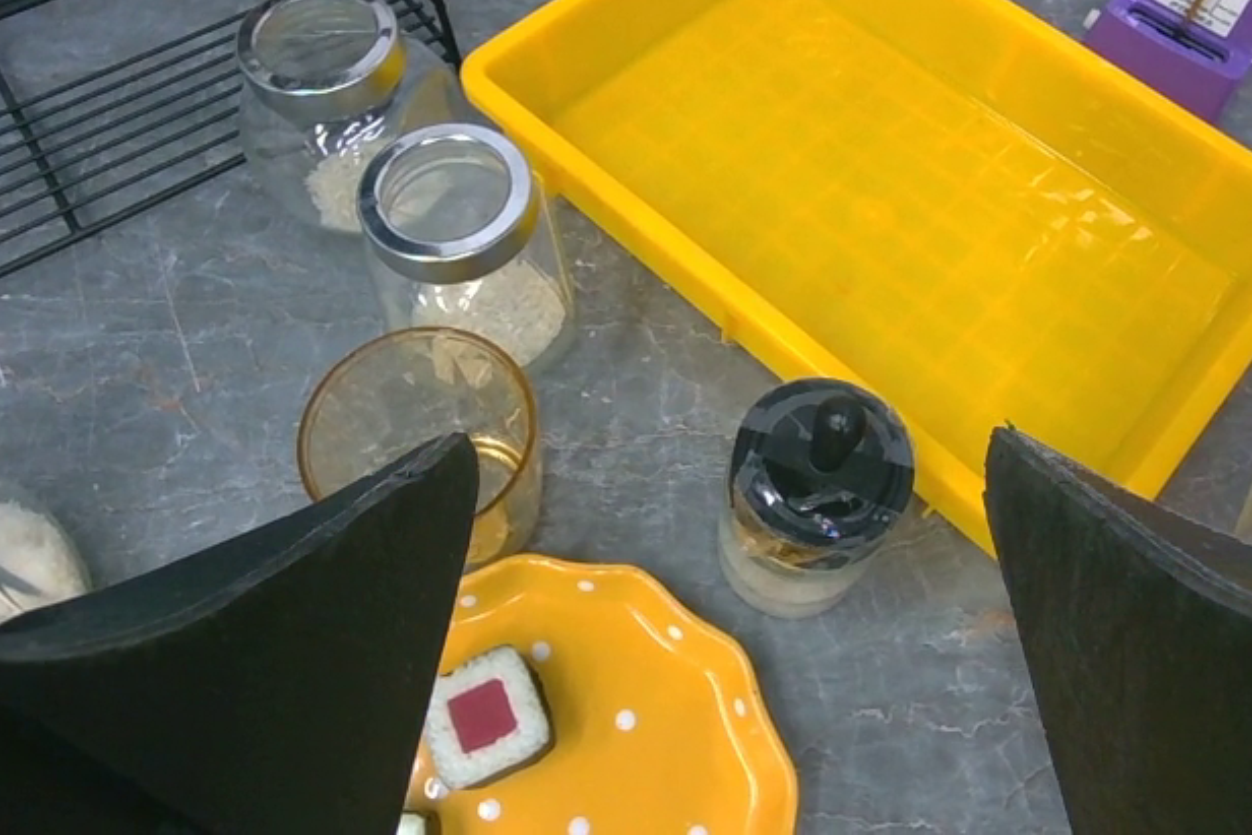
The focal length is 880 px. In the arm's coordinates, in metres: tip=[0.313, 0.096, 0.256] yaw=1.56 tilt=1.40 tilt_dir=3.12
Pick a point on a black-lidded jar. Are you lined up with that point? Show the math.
Black-lidded jar: pixel (820, 468)
Where the gripper would land if it went straight down: (705, 678)
Error right in the image ≈ 0.035 m
Error up in the image ≈ 0.049 m
Image right, in the arm's axes = (cos(yaw), sin(yaw)) = (cos(1.56), sin(1.56)) = (0.011, 1.000)
Image up, in the arm's axes = (-sin(yaw), cos(yaw)) = (-1.000, 0.011)
Move = error right × image right + error up × image up = 0.035 × (0.011, 1.000) + 0.049 × (-1.000, 0.011) = (-0.049, 0.036) m
New position = tip + move = (0.313, 0.096) + (-0.049, 0.036) = (0.264, 0.132) m
Length of the move = √((-0.049)² + 0.036²) = 0.061 m
Lined up (within 0.02 m)? 0.061 ≥ 0.02, so no
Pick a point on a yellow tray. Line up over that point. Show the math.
Yellow tray: pixel (940, 214)
Where the gripper would land if it went straight down: (705, 678)
Error right in the image ≈ 0.125 m
Error up in the image ≈ 0.240 m
Image right, in the arm's axes = (cos(yaw), sin(yaw)) = (cos(1.56), sin(1.56)) = (0.011, 1.000)
Image up, in the arm's axes = (-sin(yaw), cos(yaw)) = (-1.000, 0.011)
Move = error right × image right + error up × image up = 0.125 × (0.011, 1.000) + 0.240 × (-1.000, 0.011) = (-0.239, 0.128) m
New position = tip + move = (0.313, 0.096) + (-0.239, 0.128) = (0.074, 0.224) m
Length of the move = √((-0.239)² + 0.128²) = 0.271 m
Lined up to begin with (within 0.02 m)? 0.271 ≥ 0.02, so no
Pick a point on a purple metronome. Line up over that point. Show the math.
Purple metronome: pixel (1185, 23)
Where the gripper would land if it went straight down: (705, 678)
Error right in the image ≈ 0.250 m
Error up in the image ≈ 0.316 m
Image right, in the arm's axes = (cos(yaw), sin(yaw)) = (cos(1.56), sin(1.56)) = (0.011, 1.000)
Image up, in the arm's axes = (-sin(yaw), cos(yaw)) = (-1.000, 0.011)
Move = error right × image right + error up × image up = 0.250 × (0.011, 1.000) + 0.316 × (-1.000, 0.011) = (-0.313, 0.253) m
New position = tip + move = (0.313, 0.096) + (-0.313, 0.253) = (0.000, 0.349) m
Length of the move = √((-0.313)² + 0.253²) = 0.402 m
Lined up to begin with (within 0.02 m)? 0.402 ≥ 0.02, so no
